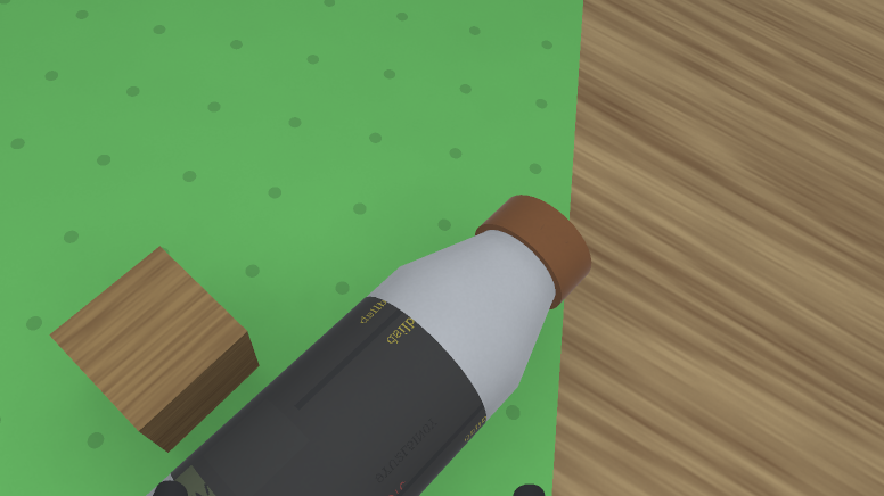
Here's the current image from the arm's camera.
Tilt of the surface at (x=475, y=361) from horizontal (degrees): 30°
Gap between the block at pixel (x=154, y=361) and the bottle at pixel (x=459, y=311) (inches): 0.4 inches
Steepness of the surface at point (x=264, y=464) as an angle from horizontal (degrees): 14°
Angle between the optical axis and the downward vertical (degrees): 26°
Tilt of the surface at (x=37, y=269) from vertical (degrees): 90°
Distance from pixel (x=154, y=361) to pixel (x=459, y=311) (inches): 2.8 inches
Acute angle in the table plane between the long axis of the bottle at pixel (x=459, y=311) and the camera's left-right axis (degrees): 47°
